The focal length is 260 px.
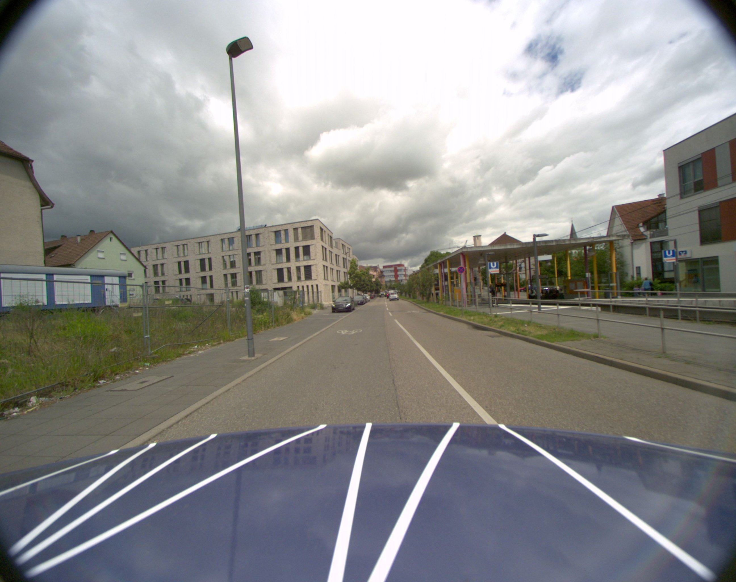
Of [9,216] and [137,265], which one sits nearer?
[9,216]

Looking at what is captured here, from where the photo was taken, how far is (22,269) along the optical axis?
1367 cm

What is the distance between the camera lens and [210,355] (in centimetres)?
794

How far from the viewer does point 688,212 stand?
20632 mm

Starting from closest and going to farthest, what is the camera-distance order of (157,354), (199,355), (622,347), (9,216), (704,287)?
1. (622,347)
2. (157,354)
3. (199,355)
4. (9,216)
5. (704,287)

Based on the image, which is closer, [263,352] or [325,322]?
[263,352]

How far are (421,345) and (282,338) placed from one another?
18.3ft

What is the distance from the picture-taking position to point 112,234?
1353 inches

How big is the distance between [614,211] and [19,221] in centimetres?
6438

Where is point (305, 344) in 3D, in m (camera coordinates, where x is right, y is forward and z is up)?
(-2.22, 8.93, -1.74)

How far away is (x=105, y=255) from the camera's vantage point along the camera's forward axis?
1324 inches

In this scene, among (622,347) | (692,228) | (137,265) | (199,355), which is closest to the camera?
(622,347)

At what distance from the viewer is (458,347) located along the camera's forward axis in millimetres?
8058

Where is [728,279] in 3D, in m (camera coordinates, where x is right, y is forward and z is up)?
(25.67, 18.49, 1.06)

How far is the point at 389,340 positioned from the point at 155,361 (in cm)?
698

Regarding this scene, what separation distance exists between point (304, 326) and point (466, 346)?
9044 millimetres

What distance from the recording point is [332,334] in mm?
11355

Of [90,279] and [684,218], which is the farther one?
[684,218]

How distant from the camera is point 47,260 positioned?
1653 centimetres

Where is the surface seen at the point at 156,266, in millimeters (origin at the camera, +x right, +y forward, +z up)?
(-43395, 52551, 5454)

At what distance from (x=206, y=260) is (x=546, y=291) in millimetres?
55867

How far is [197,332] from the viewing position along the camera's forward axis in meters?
9.71

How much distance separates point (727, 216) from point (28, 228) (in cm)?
4624
